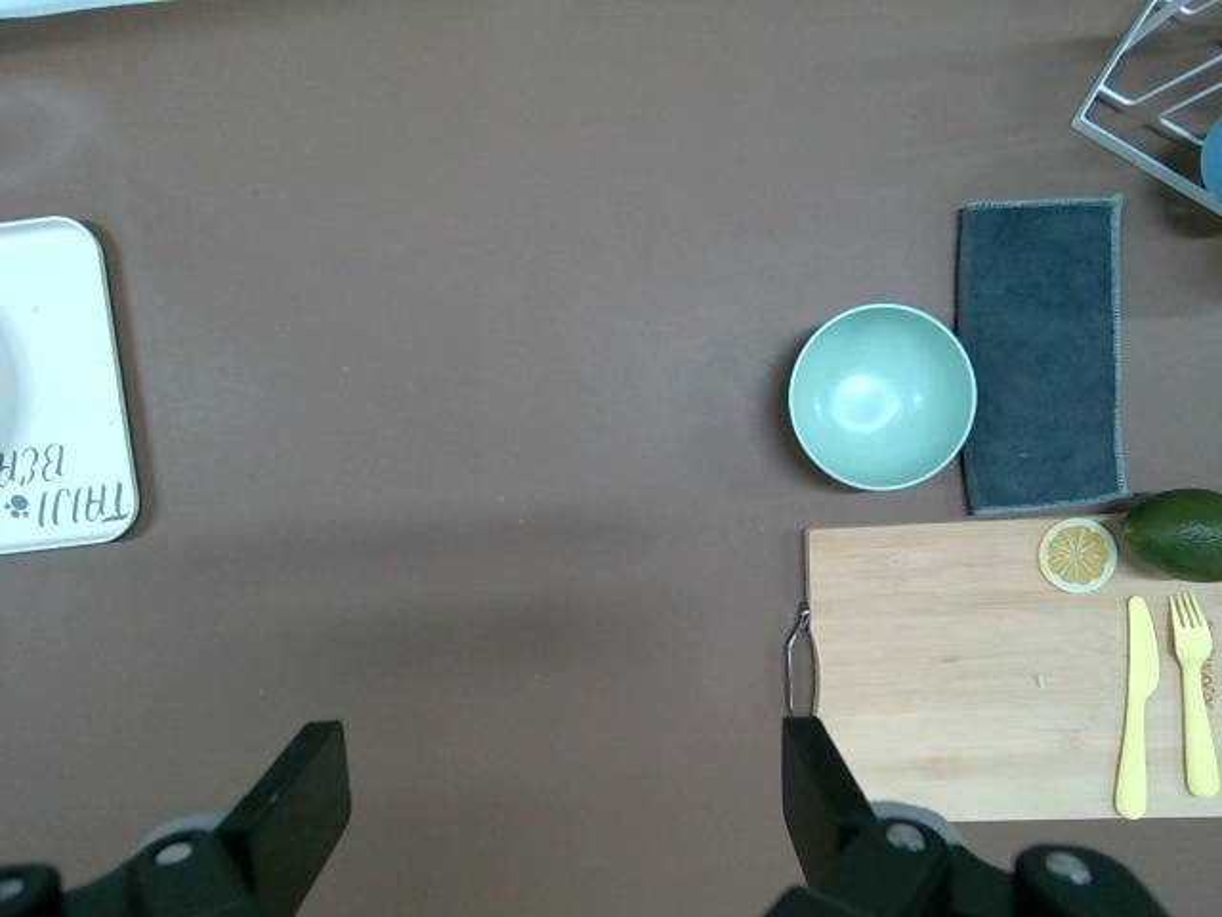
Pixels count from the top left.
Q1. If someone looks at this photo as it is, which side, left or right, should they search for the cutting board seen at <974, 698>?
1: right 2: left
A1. 1

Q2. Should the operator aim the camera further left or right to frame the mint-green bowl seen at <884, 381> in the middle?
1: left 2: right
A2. 2

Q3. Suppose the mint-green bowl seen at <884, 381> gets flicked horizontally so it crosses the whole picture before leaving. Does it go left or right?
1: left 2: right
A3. 1

